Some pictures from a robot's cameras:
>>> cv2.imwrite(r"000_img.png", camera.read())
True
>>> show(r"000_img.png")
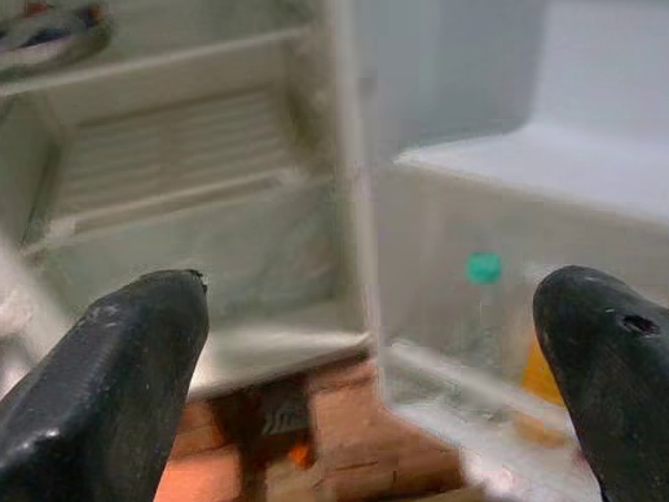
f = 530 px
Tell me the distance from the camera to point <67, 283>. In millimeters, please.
617
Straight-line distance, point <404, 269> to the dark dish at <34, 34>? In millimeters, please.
420
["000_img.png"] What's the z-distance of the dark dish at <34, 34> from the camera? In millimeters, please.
512
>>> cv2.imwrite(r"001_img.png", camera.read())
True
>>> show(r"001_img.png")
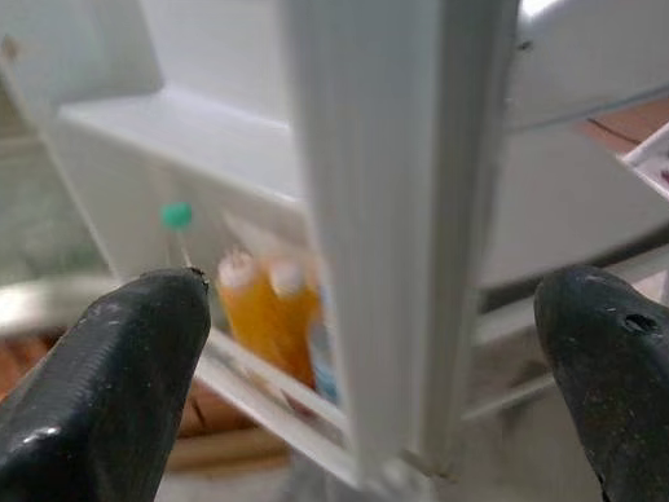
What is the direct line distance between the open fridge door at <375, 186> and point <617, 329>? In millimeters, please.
201
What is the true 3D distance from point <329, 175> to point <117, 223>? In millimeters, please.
367
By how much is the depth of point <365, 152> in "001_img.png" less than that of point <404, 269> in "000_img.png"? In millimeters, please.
206
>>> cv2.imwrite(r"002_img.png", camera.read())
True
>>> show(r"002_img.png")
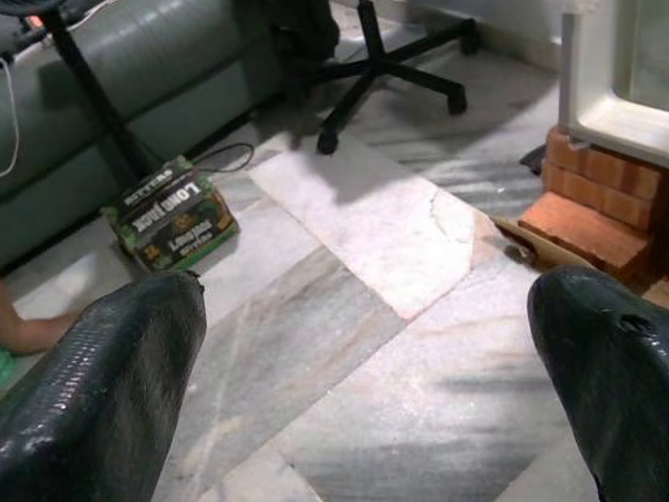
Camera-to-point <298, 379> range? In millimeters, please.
921
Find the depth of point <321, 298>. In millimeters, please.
1037
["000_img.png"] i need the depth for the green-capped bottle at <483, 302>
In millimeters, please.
458
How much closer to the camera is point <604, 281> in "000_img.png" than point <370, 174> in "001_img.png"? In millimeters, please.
176
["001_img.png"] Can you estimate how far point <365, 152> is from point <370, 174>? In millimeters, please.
13
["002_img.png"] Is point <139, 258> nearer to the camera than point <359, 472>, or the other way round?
point <359, 472>
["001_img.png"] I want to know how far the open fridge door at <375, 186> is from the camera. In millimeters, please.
270
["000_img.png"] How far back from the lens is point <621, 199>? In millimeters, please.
306
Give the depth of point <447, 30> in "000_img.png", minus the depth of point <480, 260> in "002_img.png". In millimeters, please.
-623
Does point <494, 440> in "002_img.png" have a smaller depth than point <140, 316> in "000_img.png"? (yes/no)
no
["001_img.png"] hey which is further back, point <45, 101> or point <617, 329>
point <45, 101>
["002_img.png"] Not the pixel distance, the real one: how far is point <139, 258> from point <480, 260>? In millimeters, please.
735
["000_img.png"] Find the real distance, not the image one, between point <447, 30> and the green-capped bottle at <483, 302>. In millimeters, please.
224
